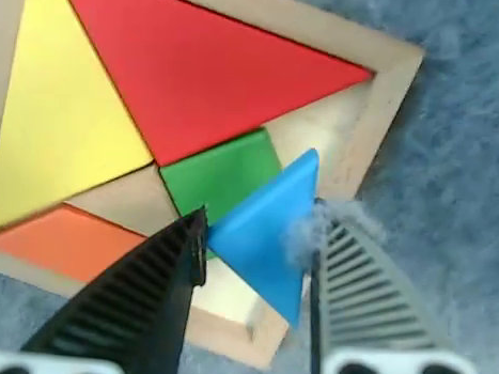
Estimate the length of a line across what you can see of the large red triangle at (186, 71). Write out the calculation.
True size ≈ 4.8 cm
Opposite edges: (154, 159), (210, 10)
Apparent size = √((210 - 154)² + (159 - 10)²) = 159 px
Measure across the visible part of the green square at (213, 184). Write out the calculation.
True size ≈ 3.6 cm
Opposite edges: (174, 201), (277, 159)
Apparent size = √((277 - 174)² + (201 - 159)²) = 111 px
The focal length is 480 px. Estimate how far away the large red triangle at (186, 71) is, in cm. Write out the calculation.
Depth = focal length · true size / apparent size = 480 · 4.8 / 159 = 14.5 cm
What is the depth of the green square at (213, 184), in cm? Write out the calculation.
Depth = focal length · true size / apparent size = 480 · 3.6 / 111 = 15.6 cm
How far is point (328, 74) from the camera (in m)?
0.136
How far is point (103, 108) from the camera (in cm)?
14.8
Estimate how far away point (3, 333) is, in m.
0.197
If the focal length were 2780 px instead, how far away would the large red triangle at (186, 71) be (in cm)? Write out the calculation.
Depth = focal length · true size / apparent size = 2780 · 4.8 / 159 = 83.9 cm
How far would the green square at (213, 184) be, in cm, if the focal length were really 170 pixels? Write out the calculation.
Depth = focal length · true size / apparent size = 170 · 3.6 / 111 = 5.5 cm
